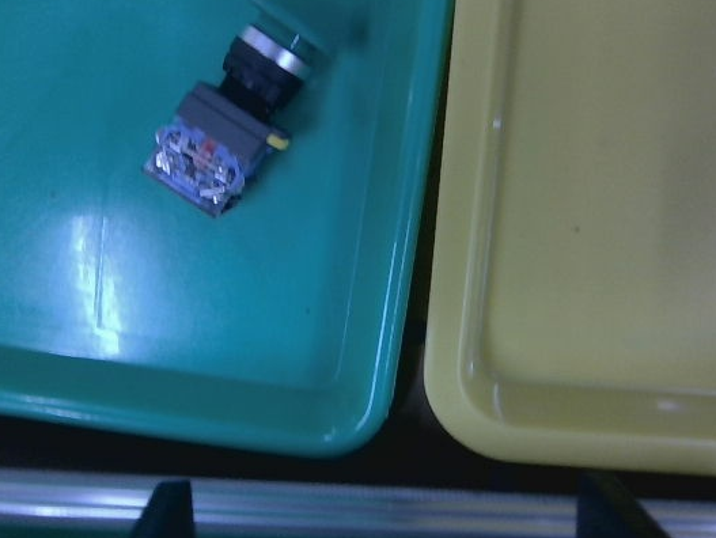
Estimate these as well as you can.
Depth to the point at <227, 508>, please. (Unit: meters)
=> ~0.21 m
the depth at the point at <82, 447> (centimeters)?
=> ~27 cm
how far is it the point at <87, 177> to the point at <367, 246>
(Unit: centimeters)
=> ~12 cm
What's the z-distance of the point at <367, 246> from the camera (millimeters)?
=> ~251 mm
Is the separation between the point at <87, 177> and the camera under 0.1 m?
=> no
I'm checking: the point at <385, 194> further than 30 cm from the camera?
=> no
